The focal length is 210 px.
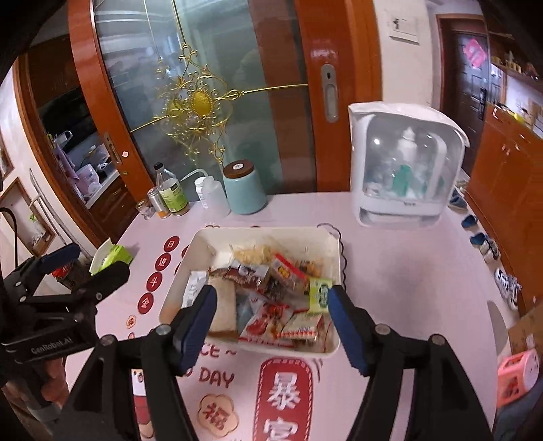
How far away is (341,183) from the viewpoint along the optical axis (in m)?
0.612

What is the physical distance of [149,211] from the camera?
2.301ft

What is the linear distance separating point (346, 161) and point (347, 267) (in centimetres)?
31.6

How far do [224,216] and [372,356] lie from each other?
1.941 ft

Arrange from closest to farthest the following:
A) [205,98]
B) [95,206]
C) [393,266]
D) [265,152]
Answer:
1. [393,266]
2. [205,98]
3. [265,152]
4. [95,206]

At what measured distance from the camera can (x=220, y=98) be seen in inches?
18.42

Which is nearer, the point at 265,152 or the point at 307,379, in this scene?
the point at 307,379

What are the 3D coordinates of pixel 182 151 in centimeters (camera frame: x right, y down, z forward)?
(-30.4, -27.8, 61.9)

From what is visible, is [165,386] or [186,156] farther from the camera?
[186,156]

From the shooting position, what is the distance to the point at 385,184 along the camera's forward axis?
0.405 metres

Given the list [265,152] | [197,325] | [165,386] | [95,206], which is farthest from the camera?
[95,206]

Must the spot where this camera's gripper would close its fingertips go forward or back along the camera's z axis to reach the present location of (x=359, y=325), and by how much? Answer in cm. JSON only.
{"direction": "back", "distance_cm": 4.6}

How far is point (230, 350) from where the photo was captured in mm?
345

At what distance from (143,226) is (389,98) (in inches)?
35.22

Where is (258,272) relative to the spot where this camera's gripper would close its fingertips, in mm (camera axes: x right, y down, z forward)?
(-26, 36, 252)

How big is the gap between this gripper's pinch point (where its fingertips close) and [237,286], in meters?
0.266

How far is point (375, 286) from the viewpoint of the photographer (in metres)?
0.383

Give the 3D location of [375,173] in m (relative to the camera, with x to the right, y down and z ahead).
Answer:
(0.217, -0.127, 0.385)

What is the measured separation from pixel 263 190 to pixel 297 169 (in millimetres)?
135

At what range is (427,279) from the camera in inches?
14.17

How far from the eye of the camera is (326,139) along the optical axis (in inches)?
20.46

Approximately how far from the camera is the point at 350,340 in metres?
0.083

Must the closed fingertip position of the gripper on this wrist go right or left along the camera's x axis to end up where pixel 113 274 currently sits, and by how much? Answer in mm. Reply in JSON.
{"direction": "left", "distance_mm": 114}

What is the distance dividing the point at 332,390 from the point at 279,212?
0.464 metres

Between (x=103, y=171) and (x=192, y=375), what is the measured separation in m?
1.624

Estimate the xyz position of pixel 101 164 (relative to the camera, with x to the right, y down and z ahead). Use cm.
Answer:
(-136.9, -55.9, 117.3)

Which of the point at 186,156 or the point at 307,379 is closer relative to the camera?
the point at 307,379
